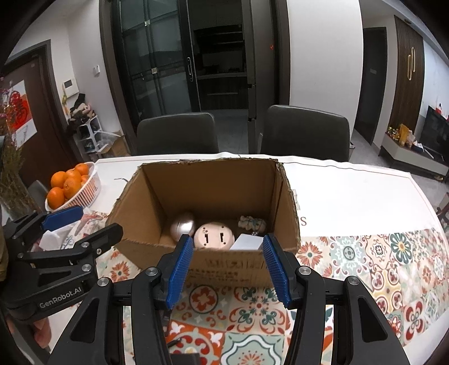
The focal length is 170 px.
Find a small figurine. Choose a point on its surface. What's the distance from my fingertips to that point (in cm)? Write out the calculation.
Where the fingertips would meet: pixel (228, 241), depth ≈ 12.9 cm
Small figurine: pixel (251, 224), depth ≈ 31.6 cm
Ahead = object depth - fingertip depth = 31.6 - 12.9 = 18.7 cm
Right of the fingertips ≈ 4.5 cm
Down from the fingertips ≈ 2.1 cm
Straight-line distance = sqrt(ahead^2 + right^2 + down^2) = sqrt(18.7^2 + 4.5^2 + 2.1^2) = 19.3 cm
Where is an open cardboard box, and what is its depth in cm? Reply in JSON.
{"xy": [230, 261], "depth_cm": 16.5}
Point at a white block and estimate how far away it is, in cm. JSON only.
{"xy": [248, 243], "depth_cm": 27.9}
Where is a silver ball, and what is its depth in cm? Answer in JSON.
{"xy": [183, 225], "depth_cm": 31.0}
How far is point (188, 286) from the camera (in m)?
0.264
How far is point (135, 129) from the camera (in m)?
1.578
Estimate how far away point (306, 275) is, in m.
0.068
